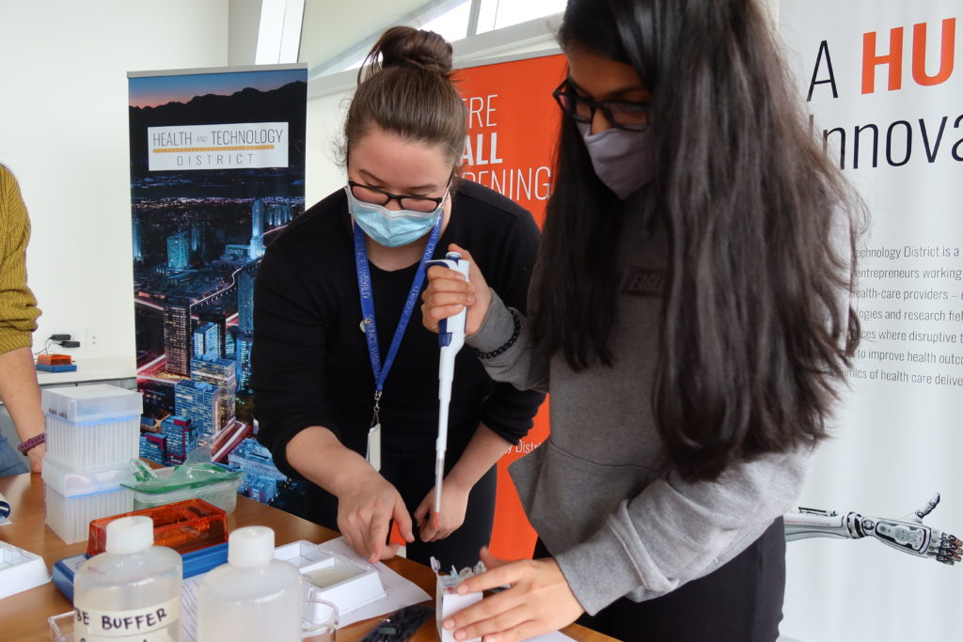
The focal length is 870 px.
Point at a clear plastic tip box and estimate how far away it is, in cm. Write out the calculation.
Pixel: (91, 426)
Edge pixels: (45, 422), (139, 429)
Apparent size = sqrt((139 - 45)**2 + (429 - 422)**2) = 94 px
Physical size ~ 13.1 cm
Depth = focal length * physical size / apparent size = 870 * 13.1 / 94 = 121.2 cm
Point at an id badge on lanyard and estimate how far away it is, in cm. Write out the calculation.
Pixel: (373, 327)
Edge pixels: (371, 466), (439, 215)
Apparent size = sqrt((439 - 371)**2 + (466 - 215)**2) = 260 px
Physical size ~ 40.3 cm
Depth = focal length * physical size / apparent size = 870 * 40.3 / 260 = 134.8 cm
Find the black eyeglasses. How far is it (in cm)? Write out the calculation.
Pixel: (389, 197)
Edge pixels: (348, 186), (440, 204)
Apparent size = sqrt((440 - 348)**2 + (204 - 186)**2) = 94 px
Physical size ~ 13.7 cm
Depth = focal length * physical size / apparent size = 870 * 13.7 / 94 = 126.8 cm
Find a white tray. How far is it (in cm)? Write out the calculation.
Pixel: (333, 575)
Edge pixels: (276, 548), (380, 598)
Apparent size = sqrt((380 - 276)**2 + (598 - 548)**2) = 115 px
Physical size ~ 14.0 cm
Depth = focal length * physical size / apparent size = 870 * 14.0 / 115 = 105.9 cm
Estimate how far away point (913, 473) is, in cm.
187.3
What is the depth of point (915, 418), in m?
1.867
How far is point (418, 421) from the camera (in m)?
1.426
